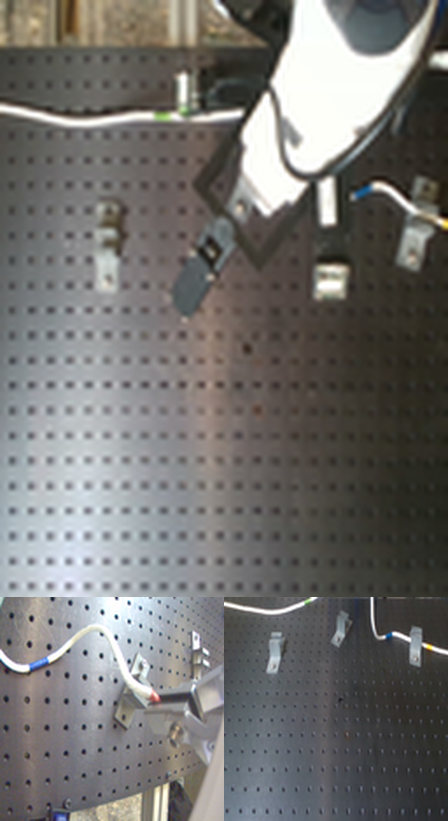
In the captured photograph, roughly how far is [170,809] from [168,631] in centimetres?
107.5

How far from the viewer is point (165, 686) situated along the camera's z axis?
331 mm

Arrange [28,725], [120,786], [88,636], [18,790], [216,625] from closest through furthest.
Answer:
[18,790] → [28,725] → [88,636] → [120,786] → [216,625]

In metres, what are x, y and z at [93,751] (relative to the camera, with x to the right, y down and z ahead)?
(-0.028, 0.043, 0.251)

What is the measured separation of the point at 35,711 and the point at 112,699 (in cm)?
11.1

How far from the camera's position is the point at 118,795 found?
0.903 ft

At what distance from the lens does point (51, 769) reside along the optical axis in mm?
218

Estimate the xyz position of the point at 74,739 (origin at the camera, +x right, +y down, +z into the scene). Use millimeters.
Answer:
(-51, 29, 235)

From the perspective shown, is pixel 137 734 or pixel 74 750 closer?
pixel 74 750

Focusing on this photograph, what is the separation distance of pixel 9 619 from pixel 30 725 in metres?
0.100

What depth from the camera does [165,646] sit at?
1.088ft

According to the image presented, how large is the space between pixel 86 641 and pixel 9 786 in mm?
174

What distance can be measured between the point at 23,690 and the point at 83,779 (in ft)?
0.387

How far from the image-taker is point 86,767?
245 millimetres

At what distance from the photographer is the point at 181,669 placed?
1.179 ft

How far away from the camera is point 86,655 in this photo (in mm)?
249

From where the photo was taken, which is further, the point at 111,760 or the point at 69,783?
the point at 111,760

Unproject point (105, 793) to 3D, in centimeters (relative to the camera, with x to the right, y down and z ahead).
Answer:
(-1.2, 9.3, 26.3)

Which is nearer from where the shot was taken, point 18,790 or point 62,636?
point 18,790

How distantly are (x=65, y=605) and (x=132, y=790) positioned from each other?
23.5cm

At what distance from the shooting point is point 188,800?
44.53 inches

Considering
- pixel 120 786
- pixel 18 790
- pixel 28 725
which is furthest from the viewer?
pixel 120 786

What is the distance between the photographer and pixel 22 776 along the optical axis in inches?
7.75
